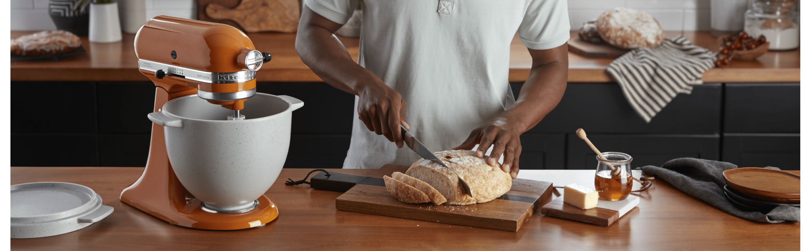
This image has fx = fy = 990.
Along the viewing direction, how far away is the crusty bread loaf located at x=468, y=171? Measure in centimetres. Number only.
176.7

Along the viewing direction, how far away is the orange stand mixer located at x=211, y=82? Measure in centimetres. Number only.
158.4

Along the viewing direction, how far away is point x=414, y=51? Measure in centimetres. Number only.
214.9

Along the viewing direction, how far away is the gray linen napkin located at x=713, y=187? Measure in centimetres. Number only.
185.9

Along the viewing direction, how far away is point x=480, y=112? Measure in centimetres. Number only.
220.6

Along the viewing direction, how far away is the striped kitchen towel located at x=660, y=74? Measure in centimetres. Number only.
299.0

